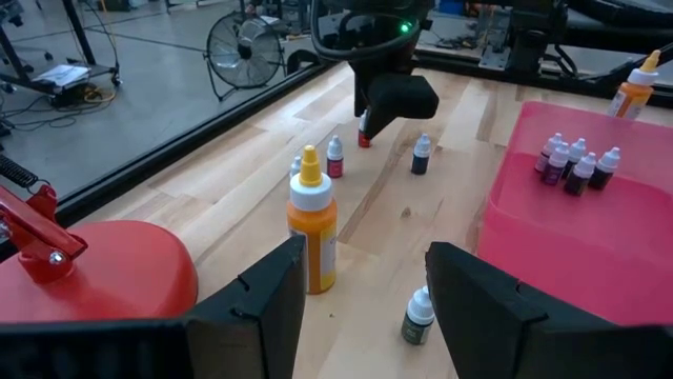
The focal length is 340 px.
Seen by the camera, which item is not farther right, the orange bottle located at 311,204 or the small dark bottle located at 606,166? The orange bottle
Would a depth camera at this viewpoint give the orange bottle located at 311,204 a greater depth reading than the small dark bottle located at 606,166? No
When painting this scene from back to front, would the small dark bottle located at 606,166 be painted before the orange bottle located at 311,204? Yes
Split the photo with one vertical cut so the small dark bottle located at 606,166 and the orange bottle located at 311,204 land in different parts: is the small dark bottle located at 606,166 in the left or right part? Right
